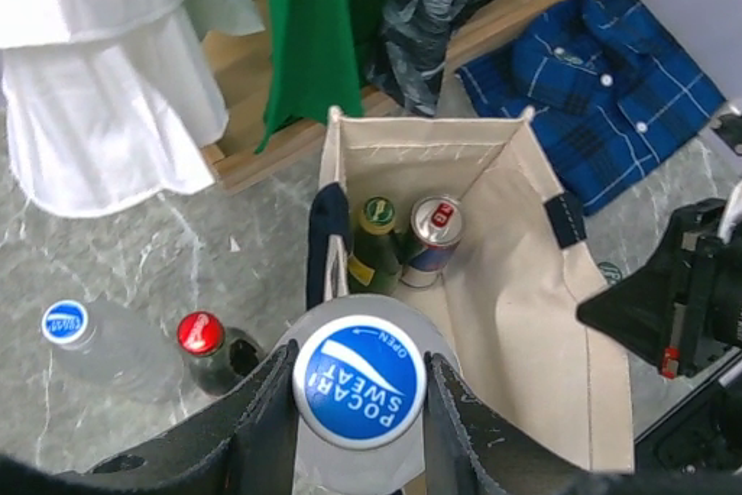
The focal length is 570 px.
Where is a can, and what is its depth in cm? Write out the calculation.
Location: (437, 219)
Edge pixels: (408, 237), (456, 246)
Span in the image = sqrt((456 - 408)^2 + (246 - 237)^2) = 49 px
Real span: about 4.4 cm
Depth = focal length * real span / span in the image = 570 * 4.4 / 49 = 51.2 cm
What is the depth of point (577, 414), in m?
0.395
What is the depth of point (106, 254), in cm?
60.2
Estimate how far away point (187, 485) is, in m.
0.063
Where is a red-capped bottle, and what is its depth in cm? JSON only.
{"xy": [222, 355], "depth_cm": 37.8}
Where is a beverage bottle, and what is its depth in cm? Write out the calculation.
Location: (103, 342)
Edge pixels: (99, 384), (128, 310)
Span in the image = sqrt((128 - 99)^2 + (384 - 310)^2) = 79 px
Real span: about 5.9 cm
Depth = focal length * real span / span in the image = 570 * 5.9 / 79 = 42.6 cm
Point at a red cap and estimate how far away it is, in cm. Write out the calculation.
Location: (198, 327)
Edge pixels: (177, 333), (223, 333)
Span in the image = 223 - 177 = 46 px
Real span: about 2.8 cm
Depth = focal length * real span / span in the image = 570 * 2.8 / 46 = 34.7 cm
